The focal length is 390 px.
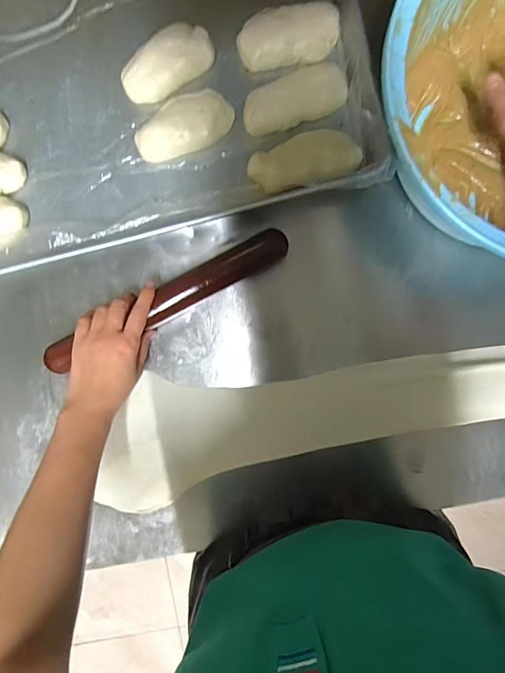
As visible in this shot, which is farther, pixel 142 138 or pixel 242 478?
pixel 242 478

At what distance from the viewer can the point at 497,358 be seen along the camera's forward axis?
18.74 inches

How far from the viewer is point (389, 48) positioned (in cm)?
35.2

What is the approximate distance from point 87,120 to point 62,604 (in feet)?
1.73

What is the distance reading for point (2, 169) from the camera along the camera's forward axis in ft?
1.53

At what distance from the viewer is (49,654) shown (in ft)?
0.98

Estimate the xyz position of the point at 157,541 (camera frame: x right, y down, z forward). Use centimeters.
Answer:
(-12.4, 26.8, 50.8)

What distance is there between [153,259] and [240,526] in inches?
13.40

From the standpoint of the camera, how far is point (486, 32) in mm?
475

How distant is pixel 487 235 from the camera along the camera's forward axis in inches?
14.04

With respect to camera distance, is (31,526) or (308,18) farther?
(308,18)

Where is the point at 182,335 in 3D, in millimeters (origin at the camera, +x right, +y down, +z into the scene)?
(-90, -1, 497)

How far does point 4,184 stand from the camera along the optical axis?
47.8cm

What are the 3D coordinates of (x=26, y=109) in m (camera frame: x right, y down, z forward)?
(-0.288, -0.289, 0.495)

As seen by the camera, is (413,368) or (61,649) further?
(413,368)

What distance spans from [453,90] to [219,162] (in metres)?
0.30

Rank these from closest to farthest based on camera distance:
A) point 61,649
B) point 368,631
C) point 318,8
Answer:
point 368,631
point 61,649
point 318,8

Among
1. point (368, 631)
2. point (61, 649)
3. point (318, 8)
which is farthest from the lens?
point (318, 8)

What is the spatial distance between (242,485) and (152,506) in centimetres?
12.2

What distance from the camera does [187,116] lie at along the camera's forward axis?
1.517ft

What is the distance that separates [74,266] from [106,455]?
249 millimetres

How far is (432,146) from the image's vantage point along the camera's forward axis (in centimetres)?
48.3

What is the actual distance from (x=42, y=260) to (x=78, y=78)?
0.24 m
